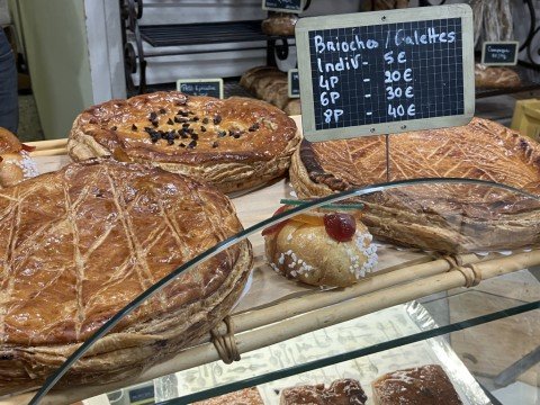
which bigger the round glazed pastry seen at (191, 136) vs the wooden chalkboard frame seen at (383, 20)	The round glazed pastry.
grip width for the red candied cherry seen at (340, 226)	2.4 centimetres.
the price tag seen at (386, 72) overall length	14.8 centimetres.
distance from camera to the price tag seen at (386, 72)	77.3 centimetres.
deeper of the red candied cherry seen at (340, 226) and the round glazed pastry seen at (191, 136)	The round glazed pastry.
